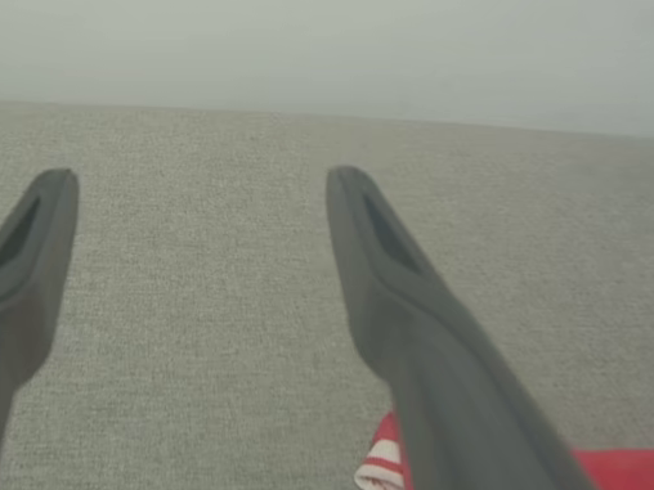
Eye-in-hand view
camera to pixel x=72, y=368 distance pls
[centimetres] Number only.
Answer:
26.5
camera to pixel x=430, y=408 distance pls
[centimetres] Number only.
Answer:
7.2
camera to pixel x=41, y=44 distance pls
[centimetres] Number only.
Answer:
57.1
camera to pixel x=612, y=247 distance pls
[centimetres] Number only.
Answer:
41.6
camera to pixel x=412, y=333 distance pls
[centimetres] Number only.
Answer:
7.7
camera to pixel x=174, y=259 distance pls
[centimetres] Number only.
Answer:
32.8
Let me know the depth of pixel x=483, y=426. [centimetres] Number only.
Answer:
6.8
